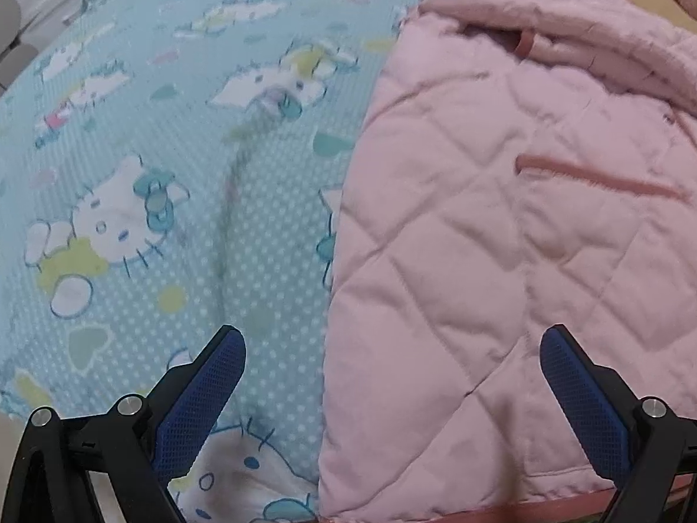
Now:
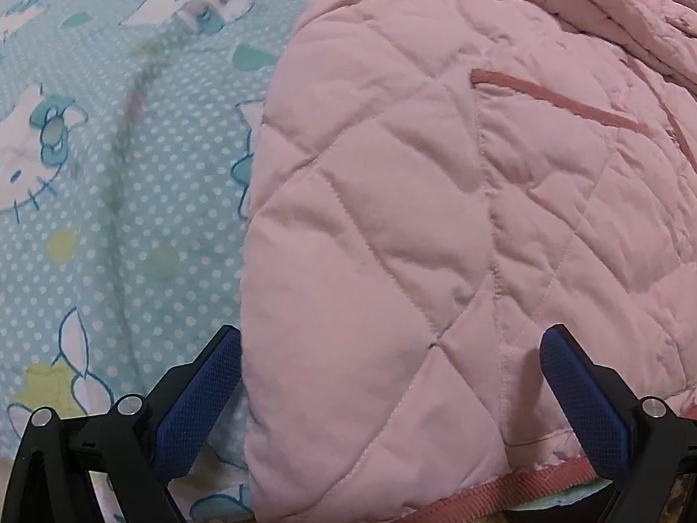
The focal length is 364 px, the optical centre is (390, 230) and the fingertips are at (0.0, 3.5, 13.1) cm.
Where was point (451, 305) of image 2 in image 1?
[487, 362]
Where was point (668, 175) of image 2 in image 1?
out of view
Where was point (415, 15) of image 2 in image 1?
[468, 104]
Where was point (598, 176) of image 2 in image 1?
[625, 247]
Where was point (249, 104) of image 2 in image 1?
[329, 190]
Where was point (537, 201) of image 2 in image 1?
[567, 274]
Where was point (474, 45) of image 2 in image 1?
[521, 129]
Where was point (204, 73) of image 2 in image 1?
[289, 159]
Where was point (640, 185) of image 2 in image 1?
[664, 251]
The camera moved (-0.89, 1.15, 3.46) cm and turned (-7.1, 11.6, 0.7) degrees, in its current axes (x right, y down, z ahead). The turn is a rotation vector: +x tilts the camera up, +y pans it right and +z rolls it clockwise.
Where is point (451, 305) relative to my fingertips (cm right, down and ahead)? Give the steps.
Same point in image 1: (487, 362)
Lens distortion: too large to triangulate
Depth ≈ 11.3 cm
Right of the camera = (x − centre x) × depth / focal length = (451 − 390) × 11.3 / 364 = 1.9 cm
Down from the camera = (y − centre y) × depth / focal length = (305 − 230) × 11.3 / 364 = 2.3 cm
From the fingertips = (right, down, depth) − fingertips = (1.9, 2.3, 11.3) − (0.0, 3.5, 13.1) = (1.9, -1.2, -1.8) cm
Between the fingers? maybe
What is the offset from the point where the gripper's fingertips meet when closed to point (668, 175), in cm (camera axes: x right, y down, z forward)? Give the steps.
Same point in image 1: out of view, so can't triangulate
Depth ≈ 17.6 cm
Right of the camera ≈ 17.4 cm
Down from the camera ≈ -3.5 cm
From the fingertips = (right, down, depth) − fingertips = (17.4, -3.5, 17.6) − (0.0, 3.5, 13.1) = (17.4, -7.0, 4.5) cm
Between the fingers? no
